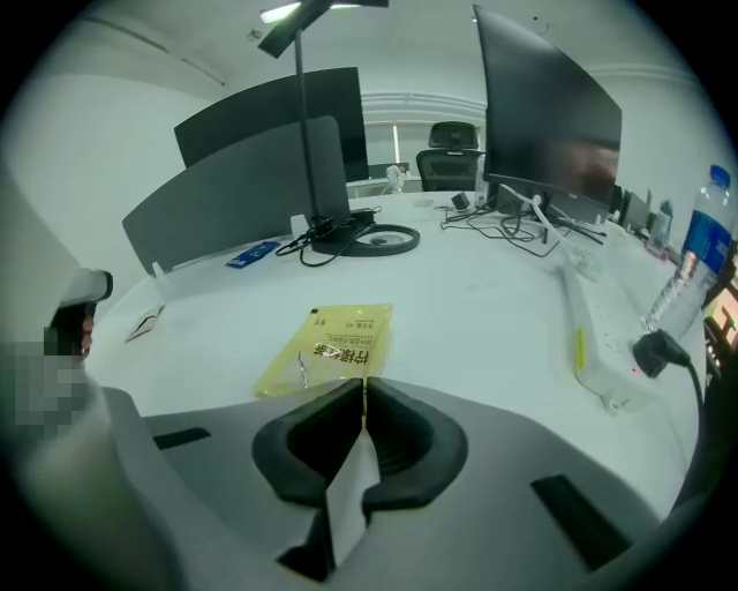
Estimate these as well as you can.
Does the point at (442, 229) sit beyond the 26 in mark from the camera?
No.

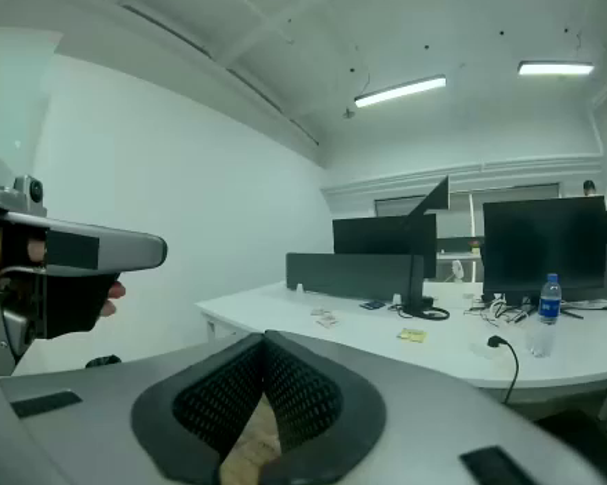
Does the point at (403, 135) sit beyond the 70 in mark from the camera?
Yes.

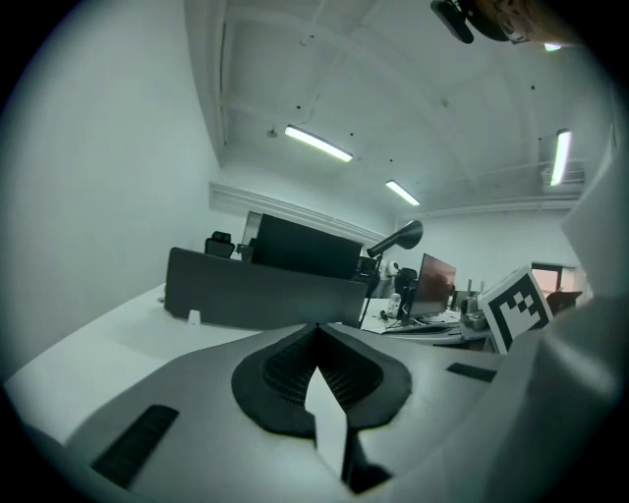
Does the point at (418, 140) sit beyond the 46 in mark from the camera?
Yes.

